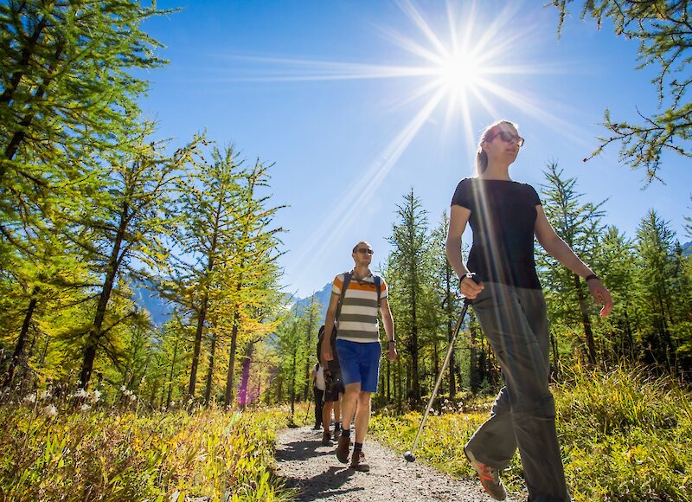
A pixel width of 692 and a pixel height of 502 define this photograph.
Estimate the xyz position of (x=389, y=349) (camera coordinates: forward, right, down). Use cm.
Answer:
(449, 55, 123)

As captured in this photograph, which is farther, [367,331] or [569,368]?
[569,368]

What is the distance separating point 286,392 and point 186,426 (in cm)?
4583

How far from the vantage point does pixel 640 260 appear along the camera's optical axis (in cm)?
2267

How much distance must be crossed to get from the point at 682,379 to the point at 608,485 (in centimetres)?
381

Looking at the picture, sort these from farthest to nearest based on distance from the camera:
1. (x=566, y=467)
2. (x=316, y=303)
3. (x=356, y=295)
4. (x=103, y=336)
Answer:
(x=316, y=303) > (x=103, y=336) > (x=356, y=295) > (x=566, y=467)

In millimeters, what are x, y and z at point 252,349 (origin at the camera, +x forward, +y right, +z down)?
(28422, -7427, 7770)

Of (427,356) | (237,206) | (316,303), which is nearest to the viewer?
(237,206)

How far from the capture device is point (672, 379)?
472 centimetres

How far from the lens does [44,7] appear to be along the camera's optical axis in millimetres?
5059

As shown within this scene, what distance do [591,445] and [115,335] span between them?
1346 cm

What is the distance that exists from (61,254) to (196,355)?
6.35m

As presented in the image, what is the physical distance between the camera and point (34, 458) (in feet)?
6.79

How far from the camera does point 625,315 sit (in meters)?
20.8

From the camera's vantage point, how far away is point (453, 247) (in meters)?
2.47

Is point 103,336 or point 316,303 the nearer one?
point 103,336

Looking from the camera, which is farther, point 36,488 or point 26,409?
point 26,409

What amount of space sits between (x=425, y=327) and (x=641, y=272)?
49.8ft

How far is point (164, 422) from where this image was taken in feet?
15.0

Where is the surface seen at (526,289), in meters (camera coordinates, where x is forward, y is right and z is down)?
(2.26, 1.14, 0.24)

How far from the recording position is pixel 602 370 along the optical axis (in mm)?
5684

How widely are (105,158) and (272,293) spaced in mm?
9001

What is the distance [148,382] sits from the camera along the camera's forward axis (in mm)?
31500
